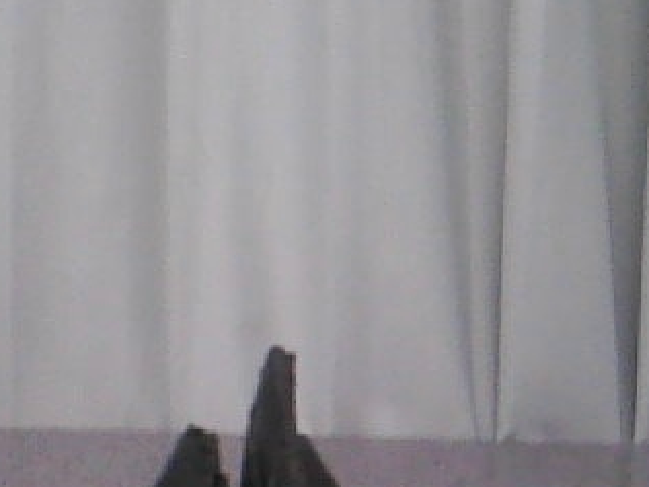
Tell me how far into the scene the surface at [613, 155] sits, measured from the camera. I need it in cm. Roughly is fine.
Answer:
About 79 cm.
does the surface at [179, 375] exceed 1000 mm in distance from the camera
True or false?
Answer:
False.
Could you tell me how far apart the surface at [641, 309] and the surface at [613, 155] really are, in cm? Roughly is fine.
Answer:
Approximately 12 cm.
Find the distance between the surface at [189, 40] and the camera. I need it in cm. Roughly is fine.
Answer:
Roughly 74 cm.
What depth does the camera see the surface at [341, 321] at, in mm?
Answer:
Roughly 786 mm from the viewpoint.
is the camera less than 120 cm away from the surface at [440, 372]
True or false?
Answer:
True.
